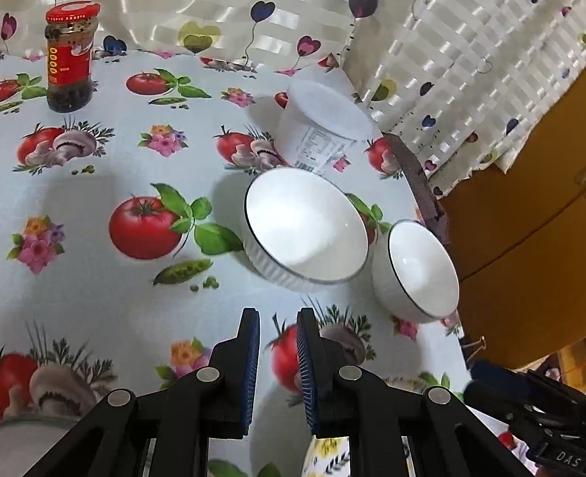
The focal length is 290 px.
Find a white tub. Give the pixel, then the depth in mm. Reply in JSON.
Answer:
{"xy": [319, 129], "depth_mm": 310}

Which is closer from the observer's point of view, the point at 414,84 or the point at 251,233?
the point at 251,233

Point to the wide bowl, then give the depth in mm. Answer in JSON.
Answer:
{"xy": [305, 231], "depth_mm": 305}

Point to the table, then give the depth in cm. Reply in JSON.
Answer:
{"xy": [87, 209], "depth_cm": 21.7}

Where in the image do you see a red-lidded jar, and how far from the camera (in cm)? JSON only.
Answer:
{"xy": [70, 57], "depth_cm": 20.1}

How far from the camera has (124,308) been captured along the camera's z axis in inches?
7.64

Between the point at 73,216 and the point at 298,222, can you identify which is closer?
the point at 73,216

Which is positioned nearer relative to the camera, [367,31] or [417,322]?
[417,322]

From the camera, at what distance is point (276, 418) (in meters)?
0.203

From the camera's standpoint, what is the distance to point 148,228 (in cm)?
23.9

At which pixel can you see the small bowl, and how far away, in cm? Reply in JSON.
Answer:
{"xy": [417, 274], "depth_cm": 35.2}

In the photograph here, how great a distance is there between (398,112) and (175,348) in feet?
2.284

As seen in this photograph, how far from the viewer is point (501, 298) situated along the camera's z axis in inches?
32.11

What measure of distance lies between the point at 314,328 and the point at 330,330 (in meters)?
0.178

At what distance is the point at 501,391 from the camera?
0.445 feet

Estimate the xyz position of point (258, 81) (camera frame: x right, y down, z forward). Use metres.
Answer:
(-0.060, -0.286, 0.472)

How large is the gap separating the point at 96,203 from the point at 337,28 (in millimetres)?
517

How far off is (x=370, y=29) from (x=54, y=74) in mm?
528

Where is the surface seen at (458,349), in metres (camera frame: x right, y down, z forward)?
(0.235, 0.153, 0.340)

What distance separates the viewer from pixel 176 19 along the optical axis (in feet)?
1.129

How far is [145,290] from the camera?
210mm

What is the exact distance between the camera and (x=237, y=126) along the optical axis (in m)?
0.372
